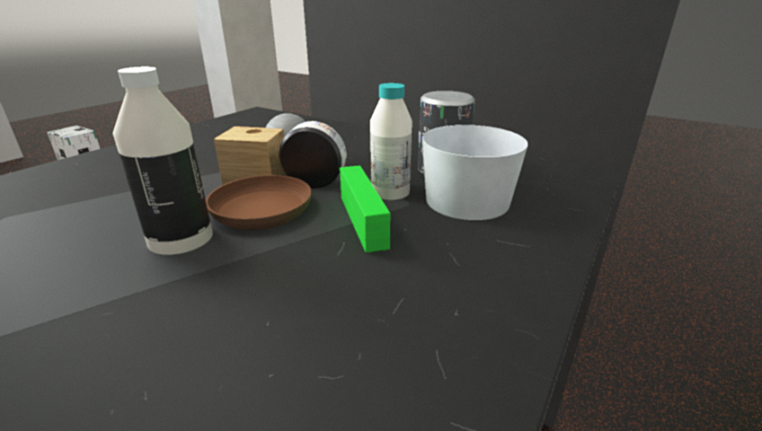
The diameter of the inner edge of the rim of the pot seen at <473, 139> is 12.0 centimetres.
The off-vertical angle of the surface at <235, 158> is 0°.
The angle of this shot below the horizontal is 28°.
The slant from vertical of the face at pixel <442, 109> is 1°.
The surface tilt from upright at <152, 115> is 30°.
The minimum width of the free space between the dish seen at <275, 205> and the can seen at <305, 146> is 0.7 centimetres.
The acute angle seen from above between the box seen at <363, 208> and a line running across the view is 75°.
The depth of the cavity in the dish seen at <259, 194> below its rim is 1.8 centimetres.
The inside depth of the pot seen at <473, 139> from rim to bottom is 7.9 centimetres.
